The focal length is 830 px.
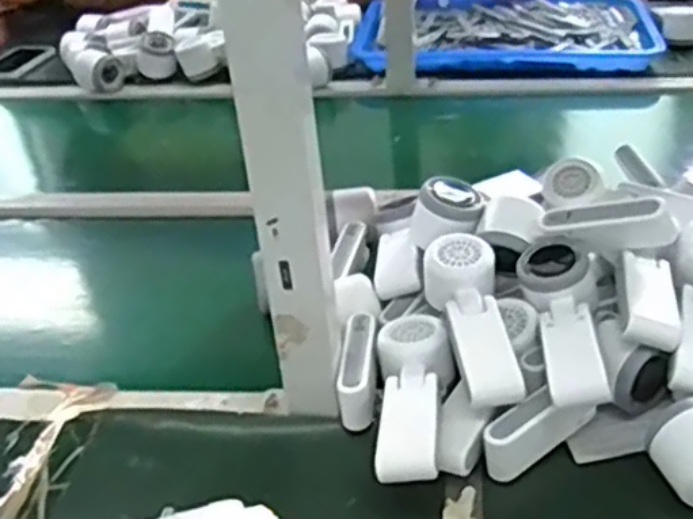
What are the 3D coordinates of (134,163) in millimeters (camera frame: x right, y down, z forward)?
(-479, -219, 1916)

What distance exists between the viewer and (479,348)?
606mm

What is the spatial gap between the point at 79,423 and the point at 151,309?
1894 millimetres

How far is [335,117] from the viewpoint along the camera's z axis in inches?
50.35

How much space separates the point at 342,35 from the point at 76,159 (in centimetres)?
89.7

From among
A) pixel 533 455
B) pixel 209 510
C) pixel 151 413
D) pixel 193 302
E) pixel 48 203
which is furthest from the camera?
pixel 193 302

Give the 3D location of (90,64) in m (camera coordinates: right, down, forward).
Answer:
(-0.379, -0.290, 1.254)

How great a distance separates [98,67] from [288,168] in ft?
2.668

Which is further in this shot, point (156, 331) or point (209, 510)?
point (156, 331)

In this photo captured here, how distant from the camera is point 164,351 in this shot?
100.85 inches

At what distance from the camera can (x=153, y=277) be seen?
248.2 centimetres

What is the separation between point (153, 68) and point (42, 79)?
229 mm

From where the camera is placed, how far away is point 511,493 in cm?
56.9

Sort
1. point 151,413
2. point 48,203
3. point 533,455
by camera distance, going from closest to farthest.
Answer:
point 533,455 < point 151,413 < point 48,203

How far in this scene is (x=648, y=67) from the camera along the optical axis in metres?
1.212

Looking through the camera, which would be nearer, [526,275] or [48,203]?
[526,275]

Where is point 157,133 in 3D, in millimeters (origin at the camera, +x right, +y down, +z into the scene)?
(-416, -280, 1865)

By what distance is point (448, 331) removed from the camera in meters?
0.633

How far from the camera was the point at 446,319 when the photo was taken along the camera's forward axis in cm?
64.0

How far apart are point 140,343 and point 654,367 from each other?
2.148 metres

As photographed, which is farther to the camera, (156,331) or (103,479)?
(156,331)

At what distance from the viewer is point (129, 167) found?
1.920 meters

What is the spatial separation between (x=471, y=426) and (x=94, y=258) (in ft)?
6.918
